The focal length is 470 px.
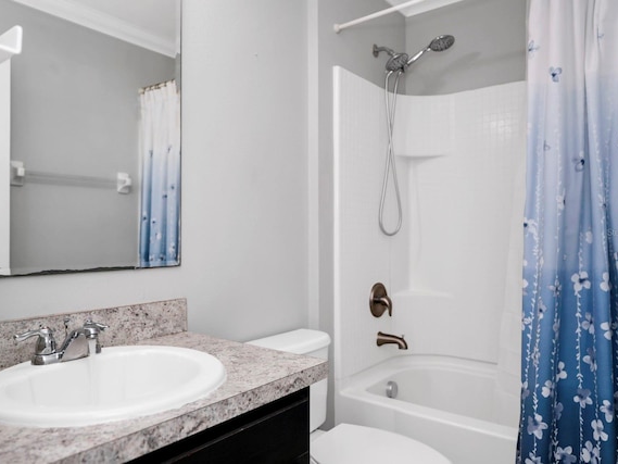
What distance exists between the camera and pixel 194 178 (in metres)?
1.57

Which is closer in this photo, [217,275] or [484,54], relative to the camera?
[217,275]

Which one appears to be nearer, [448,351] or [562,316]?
[562,316]

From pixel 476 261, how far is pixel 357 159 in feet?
3.04

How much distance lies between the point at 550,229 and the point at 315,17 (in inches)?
50.9

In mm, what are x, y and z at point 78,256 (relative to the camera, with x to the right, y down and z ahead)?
(-619, 67, 1257)

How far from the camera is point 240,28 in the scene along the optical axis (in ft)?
5.72

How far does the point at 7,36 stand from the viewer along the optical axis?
3.55 ft

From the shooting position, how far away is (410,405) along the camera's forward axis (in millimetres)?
1927

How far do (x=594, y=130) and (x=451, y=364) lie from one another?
4.99ft

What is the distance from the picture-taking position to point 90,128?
1.29 metres

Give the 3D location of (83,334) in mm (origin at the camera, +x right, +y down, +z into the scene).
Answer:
(-529, 239, 1095)

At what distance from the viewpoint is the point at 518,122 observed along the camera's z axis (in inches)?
97.9

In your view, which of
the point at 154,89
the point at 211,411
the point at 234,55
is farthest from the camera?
the point at 234,55

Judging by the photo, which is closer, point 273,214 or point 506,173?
point 273,214

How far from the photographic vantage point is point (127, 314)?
1.33 meters

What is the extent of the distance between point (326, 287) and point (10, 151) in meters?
1.34

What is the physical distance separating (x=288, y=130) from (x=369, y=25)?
875 millimetres

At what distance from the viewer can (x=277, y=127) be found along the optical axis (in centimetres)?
192

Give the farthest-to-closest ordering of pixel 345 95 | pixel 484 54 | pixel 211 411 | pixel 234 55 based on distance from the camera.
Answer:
1. pixel 484 54
2. pixel 345 95
3. pixel 234 55
4. pixel 211 411

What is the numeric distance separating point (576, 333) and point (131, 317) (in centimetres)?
143

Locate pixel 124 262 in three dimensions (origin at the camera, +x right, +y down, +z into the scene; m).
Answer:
(-0.54, 0.09, 1.37)

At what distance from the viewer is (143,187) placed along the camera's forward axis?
1.42 metres
